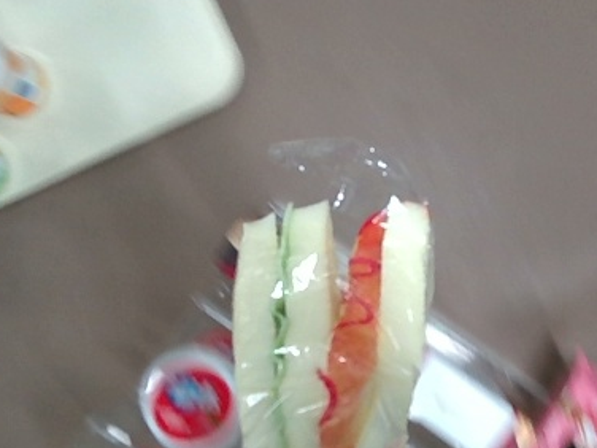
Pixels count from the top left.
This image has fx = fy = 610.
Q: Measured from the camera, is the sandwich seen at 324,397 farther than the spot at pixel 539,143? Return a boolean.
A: false
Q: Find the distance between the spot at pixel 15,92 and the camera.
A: 478mm
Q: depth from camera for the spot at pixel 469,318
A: 490mm
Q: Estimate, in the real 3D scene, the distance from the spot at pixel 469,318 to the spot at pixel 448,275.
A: 40mm
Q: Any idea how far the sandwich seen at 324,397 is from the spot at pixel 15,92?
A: 429mm
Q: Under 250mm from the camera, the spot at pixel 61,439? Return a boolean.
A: false
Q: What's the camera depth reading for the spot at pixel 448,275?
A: 492mm
